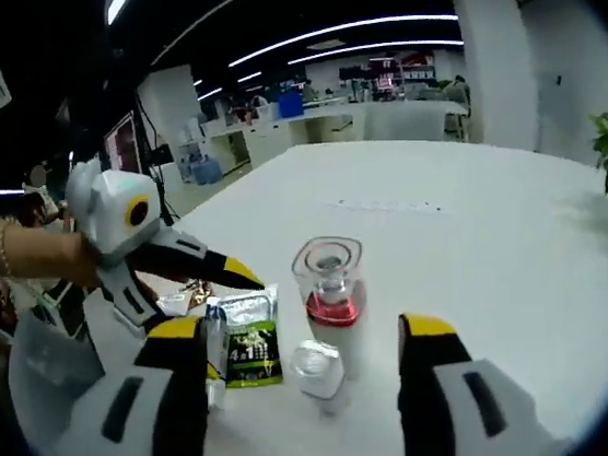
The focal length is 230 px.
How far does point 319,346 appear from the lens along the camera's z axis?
0.132m

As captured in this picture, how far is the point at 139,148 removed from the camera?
47.5 centimetres

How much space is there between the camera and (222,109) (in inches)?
191.02

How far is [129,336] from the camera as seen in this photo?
11.37 inches

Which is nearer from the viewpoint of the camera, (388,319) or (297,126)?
(388,319)

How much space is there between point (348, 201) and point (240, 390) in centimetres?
44.1

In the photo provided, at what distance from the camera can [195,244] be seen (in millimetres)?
215

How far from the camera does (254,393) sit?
20.6 cm

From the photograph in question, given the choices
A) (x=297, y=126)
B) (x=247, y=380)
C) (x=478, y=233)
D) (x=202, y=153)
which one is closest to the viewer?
(x=247, y=380)

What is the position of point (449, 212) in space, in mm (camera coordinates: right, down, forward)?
(296, -28, 398)

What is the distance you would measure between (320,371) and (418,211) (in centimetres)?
40.1

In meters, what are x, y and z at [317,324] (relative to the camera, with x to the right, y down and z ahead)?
(0.009, 0.066, 0.148)

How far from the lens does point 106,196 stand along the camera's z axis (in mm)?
119

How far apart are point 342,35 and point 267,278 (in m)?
6.119

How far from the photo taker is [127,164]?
0.529 meters

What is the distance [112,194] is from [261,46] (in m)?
5.488

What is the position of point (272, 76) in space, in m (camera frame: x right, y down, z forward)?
(-0.764, -3.726, 4.717)

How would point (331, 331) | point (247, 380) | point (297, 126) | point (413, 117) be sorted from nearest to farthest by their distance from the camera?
point (331, 331) → point (247, 380) → point (413, 117) → point (297, 126)

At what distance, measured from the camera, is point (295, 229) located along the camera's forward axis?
47.9 centimetres

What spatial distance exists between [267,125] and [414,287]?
2.797 m

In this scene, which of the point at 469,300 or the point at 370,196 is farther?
the point at 370,196

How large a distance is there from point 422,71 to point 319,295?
6.356 meters

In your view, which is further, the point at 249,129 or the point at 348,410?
the point at 249,129
